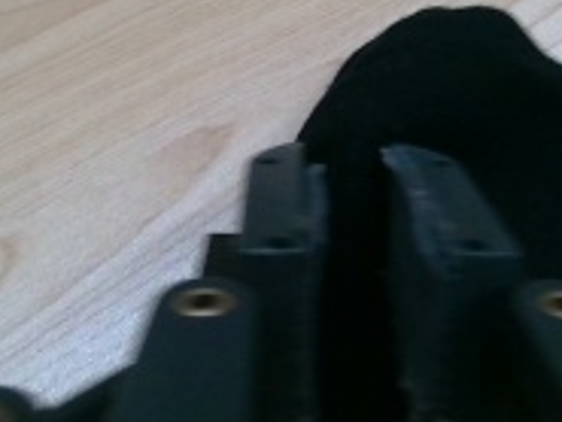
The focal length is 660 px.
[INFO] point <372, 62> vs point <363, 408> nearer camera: Point <363, 408>.
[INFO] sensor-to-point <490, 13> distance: 13.6cm.
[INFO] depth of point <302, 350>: 7.8cm.
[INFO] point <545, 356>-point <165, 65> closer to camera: Point <545, 356>.
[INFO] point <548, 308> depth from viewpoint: 7.0cm.
